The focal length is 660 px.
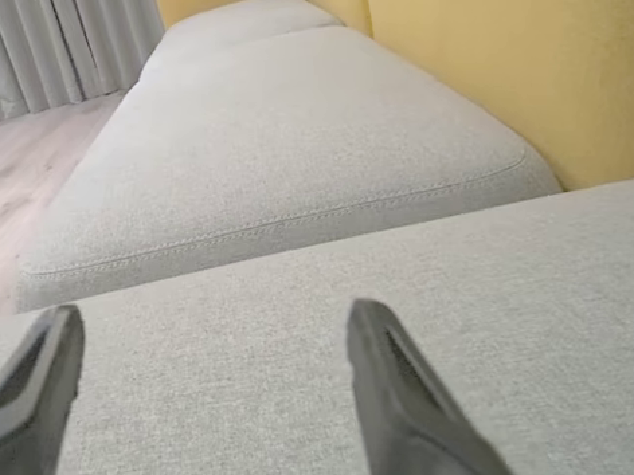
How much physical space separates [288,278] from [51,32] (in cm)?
354.5

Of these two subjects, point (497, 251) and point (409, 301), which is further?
point (497, 251)

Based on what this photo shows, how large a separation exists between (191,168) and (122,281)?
16.5 centimetres

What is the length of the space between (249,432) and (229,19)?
205.2cm

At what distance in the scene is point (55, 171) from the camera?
2.31 metres

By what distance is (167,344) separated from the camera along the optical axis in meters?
0.36

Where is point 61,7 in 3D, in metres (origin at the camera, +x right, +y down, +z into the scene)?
(-1.364, -1.240, 3.430)

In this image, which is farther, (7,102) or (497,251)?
(7,102)

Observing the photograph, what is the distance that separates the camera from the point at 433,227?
47.6 cm

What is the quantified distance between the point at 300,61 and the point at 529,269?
2.814ft

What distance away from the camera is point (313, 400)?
293 mm

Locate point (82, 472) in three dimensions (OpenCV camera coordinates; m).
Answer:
(-0.100, 0.102, 0.269)

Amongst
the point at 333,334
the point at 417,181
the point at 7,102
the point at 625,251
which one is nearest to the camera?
the point at 333,334

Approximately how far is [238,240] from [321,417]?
0.36 meters

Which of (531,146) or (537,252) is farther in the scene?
(531,146)

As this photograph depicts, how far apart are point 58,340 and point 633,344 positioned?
274 mm

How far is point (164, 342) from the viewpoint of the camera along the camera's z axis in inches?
14.15

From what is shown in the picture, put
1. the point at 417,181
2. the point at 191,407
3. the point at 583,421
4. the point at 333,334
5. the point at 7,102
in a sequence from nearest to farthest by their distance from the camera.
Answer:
the point at 583,421
the point at 191,407
the point at 333,334
the point at 417,181
the point at 7,102

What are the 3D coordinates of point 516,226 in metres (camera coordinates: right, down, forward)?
(0.123, -0.007, 0.441)

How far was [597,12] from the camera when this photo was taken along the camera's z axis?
23.77 inches

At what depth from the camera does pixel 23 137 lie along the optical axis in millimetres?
2998

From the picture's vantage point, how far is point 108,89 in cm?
361.3

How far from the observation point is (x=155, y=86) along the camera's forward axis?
1.29 meters
